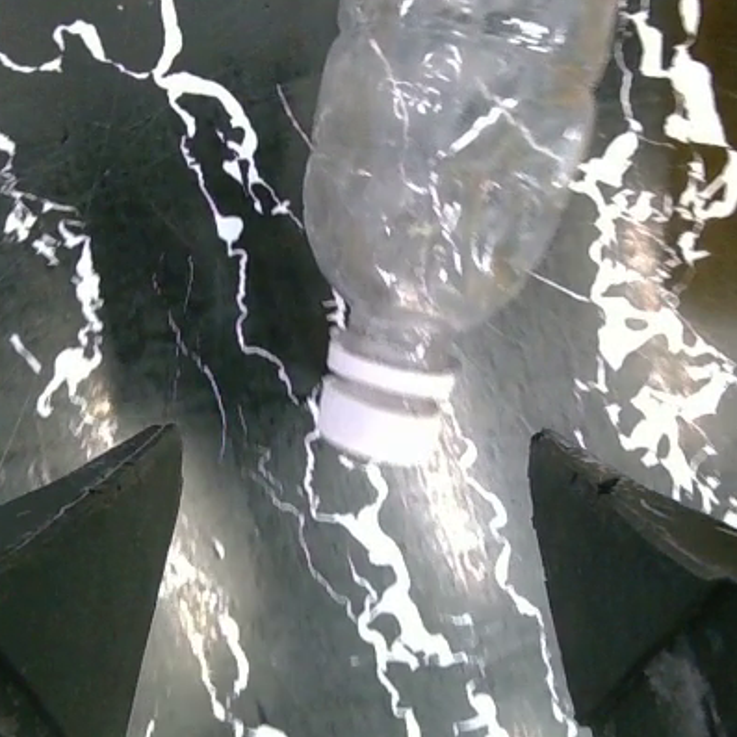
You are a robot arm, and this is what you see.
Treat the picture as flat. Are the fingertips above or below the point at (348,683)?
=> above
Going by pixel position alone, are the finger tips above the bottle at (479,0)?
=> no
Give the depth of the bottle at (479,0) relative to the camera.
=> around 139 mm
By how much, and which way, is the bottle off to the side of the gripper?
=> right 25 mm
